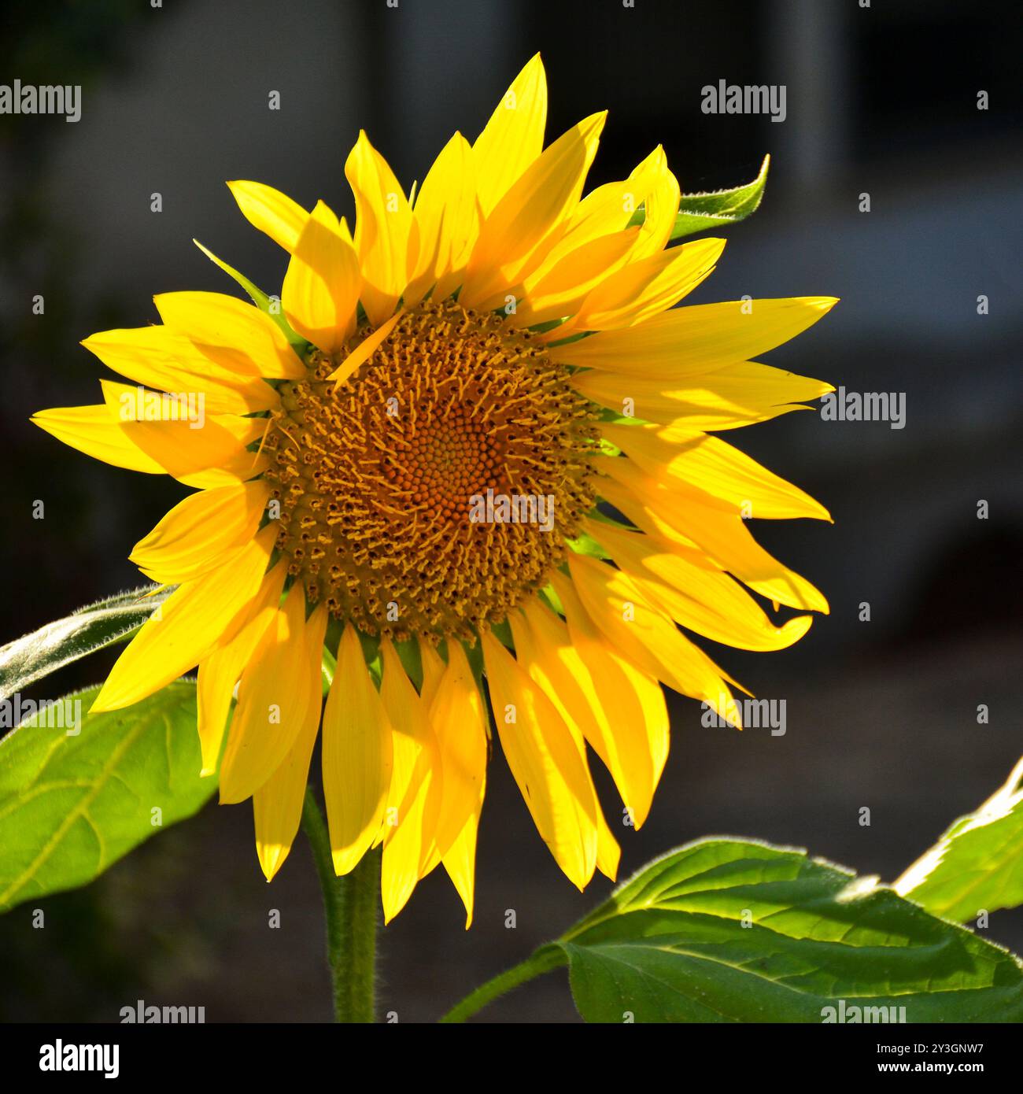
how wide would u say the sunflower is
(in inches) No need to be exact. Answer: 8 inches
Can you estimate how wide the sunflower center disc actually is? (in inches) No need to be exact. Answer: 3 inches
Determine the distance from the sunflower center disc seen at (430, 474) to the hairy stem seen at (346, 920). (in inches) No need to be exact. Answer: 4 inches
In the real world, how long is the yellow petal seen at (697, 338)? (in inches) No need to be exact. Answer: 3 inches
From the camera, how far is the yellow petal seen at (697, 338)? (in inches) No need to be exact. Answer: 20 inches
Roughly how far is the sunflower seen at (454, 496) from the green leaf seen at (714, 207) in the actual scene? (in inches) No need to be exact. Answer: 4 inches
